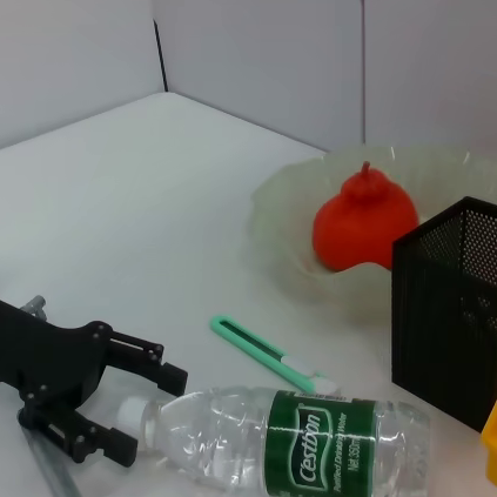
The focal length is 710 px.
object width the bottle seen at (315, 450) (cm): 6
further back: the bottle seen at (315, 450) or the pen holder seen at (482, 266): pen holder
the bottle seen at (315, 450) measured length (cm): 17
